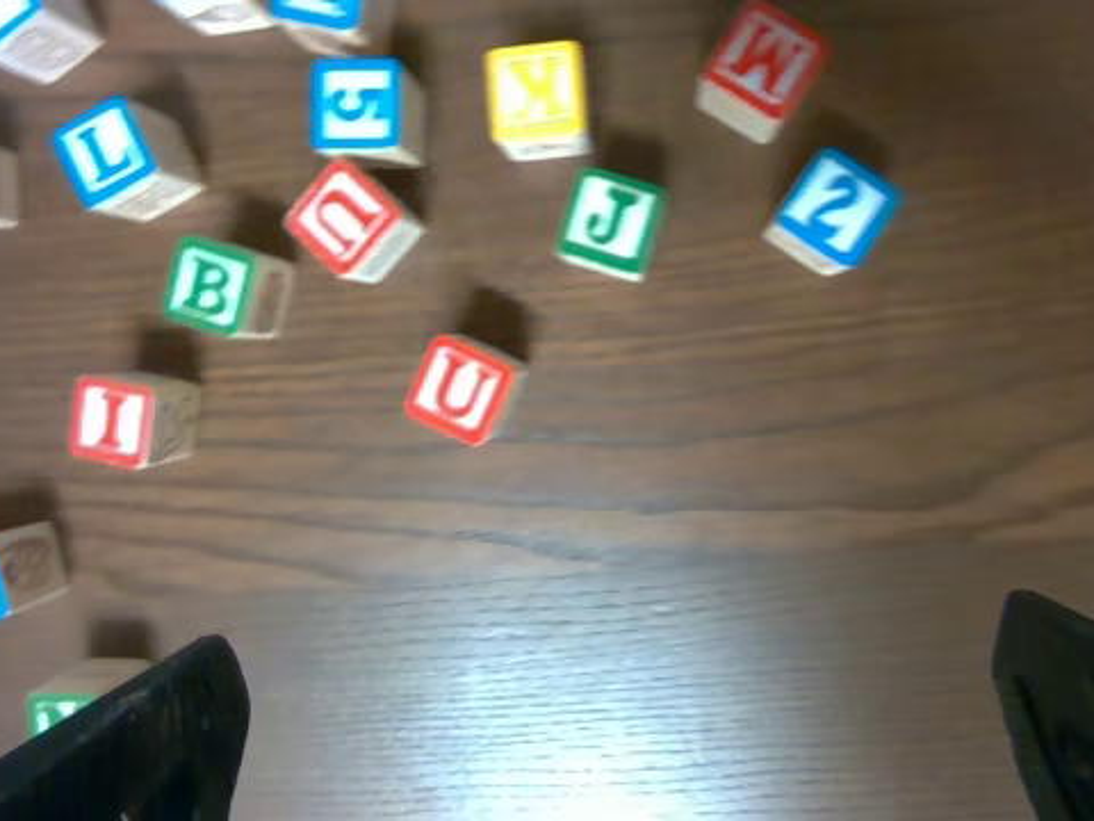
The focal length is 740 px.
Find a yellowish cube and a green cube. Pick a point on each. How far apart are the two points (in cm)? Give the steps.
Yellowish cube: pixel (534, 71), depth ≈ 24.4 cm
Green cube: pixel (614, 213), depth ≈ 24.5 cm
Offset across the image ≈ 5.4 cm
Depth offset = 24.5 - 24.4 = 0.1 cm
Straight-line distance = sqrt(offset across the image^2 + depth offset^2) = sqrt(5.4^2 + 0.1^2) = 5.4 cm
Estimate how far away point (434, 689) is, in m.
0.297
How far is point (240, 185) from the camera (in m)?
0.286
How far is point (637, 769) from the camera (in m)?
0.293
